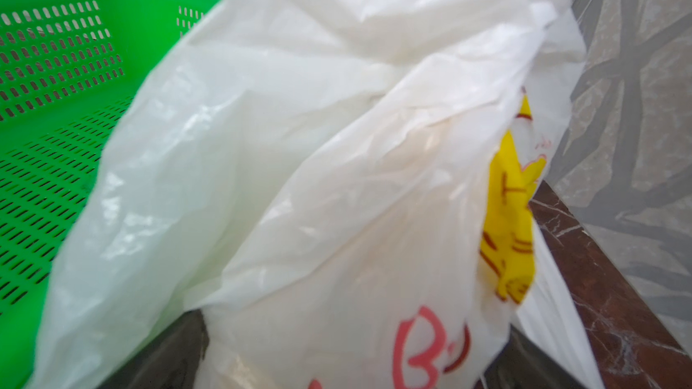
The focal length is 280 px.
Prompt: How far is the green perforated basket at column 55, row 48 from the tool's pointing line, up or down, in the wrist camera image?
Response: up by 62 mm

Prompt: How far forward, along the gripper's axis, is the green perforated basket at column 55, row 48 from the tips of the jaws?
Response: 208 mm

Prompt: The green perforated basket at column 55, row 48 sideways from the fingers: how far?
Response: left by 262 mm

